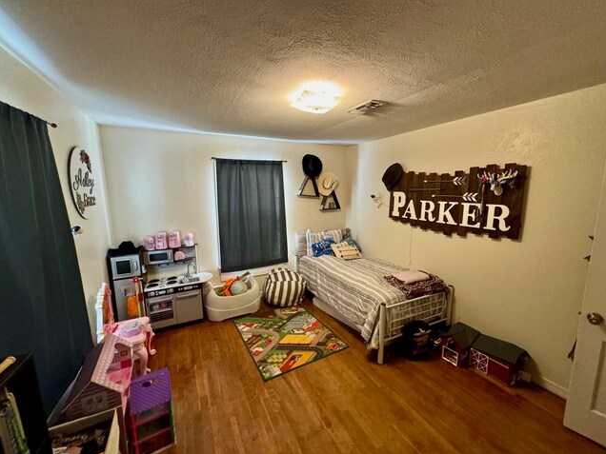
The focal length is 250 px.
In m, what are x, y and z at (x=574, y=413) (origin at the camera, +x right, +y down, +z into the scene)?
(1.83, 1.26, 1.67)

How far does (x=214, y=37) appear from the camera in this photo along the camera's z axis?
43.9 inches

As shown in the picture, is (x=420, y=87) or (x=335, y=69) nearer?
(x=335, y=69)

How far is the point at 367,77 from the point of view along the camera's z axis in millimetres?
1517

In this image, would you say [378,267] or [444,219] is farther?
[378,267]

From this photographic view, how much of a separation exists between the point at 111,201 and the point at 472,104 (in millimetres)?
3748

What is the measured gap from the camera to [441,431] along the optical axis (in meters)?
1.69

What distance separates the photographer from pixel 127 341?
72.3 inches

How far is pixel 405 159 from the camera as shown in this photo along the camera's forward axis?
3.12 meters

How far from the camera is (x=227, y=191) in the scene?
3397 millimetres

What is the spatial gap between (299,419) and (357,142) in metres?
3.44

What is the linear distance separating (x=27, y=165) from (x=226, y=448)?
6.40 feet

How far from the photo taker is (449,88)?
5.57ft

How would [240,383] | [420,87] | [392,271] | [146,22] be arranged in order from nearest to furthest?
[146,22] → [420,87] → [240,383] → [392,271]

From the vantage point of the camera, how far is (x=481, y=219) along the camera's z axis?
2.33 m

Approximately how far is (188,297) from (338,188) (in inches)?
110

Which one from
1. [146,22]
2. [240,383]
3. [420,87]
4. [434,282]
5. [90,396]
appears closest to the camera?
[146,22]

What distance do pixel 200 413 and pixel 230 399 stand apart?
222 mm

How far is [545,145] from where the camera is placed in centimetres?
194

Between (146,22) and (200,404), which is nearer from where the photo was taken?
(146,22)

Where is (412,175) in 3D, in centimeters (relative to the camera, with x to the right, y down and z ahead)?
(133, -63, 302)

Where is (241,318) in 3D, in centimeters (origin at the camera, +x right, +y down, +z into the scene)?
(-79, 118, 320)

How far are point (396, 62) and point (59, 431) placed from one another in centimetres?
240
